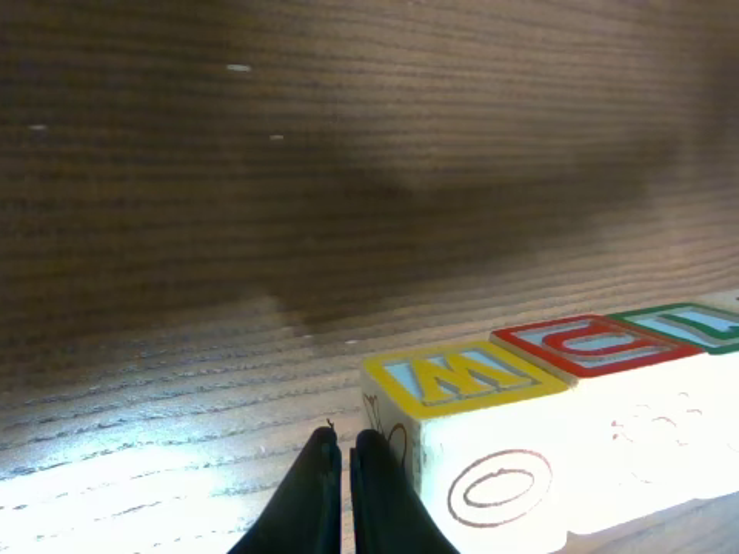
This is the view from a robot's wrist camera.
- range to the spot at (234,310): 12.2 cm
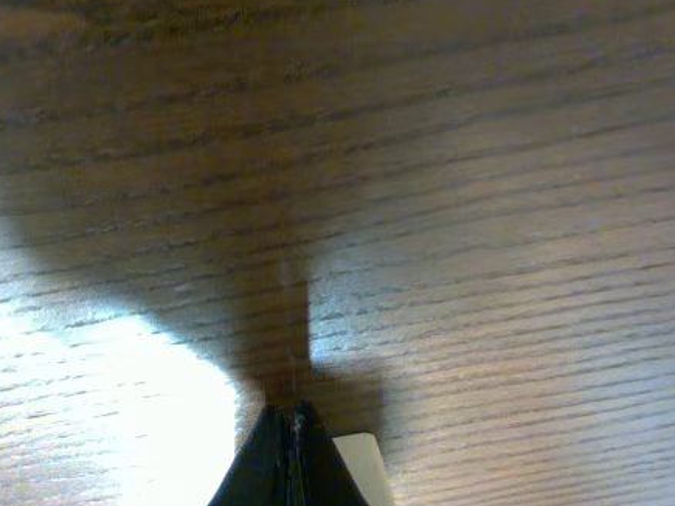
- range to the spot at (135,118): 6.1 cm
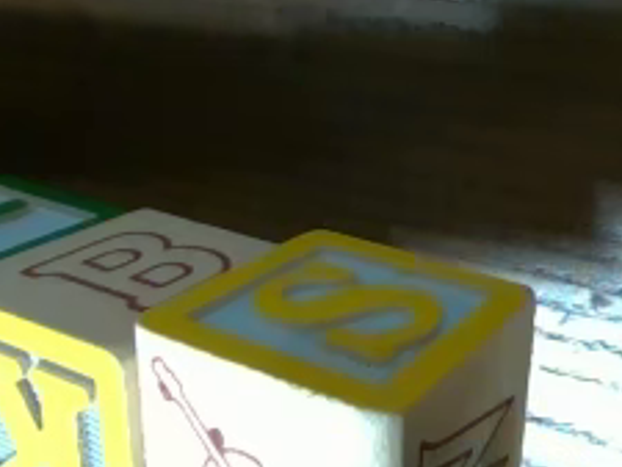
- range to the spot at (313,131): 13.5 cm
